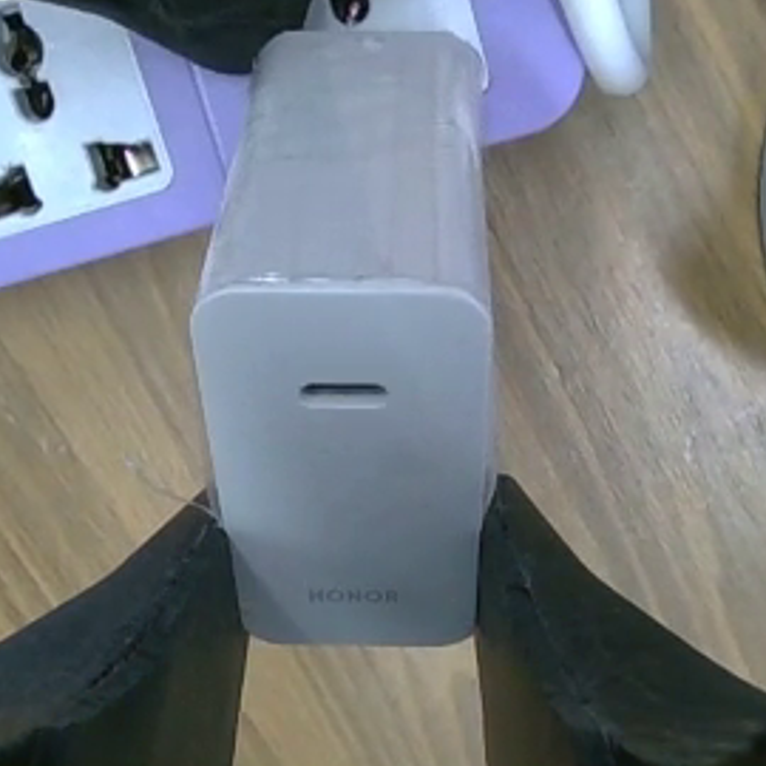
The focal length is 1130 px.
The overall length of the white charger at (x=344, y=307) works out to 3 inches.
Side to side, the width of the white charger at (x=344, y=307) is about 1 inch.
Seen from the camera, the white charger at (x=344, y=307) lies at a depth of 4 inches.
